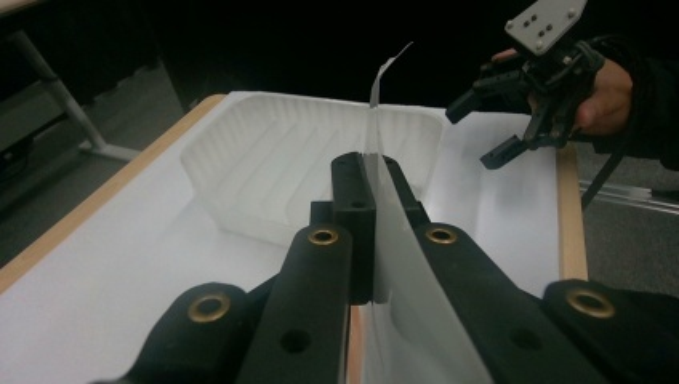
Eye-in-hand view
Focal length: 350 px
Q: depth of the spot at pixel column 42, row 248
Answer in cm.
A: Roughly 39.6cm.
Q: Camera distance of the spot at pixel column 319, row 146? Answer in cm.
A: The depth is 40.3cm.
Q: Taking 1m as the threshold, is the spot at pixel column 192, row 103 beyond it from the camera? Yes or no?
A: yes
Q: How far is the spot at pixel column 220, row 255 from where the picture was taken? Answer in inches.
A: It's roughly 14.2in from the lens.
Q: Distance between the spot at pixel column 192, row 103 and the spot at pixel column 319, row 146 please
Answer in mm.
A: Best guess: 1270mm.
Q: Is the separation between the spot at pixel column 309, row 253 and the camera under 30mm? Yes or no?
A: no
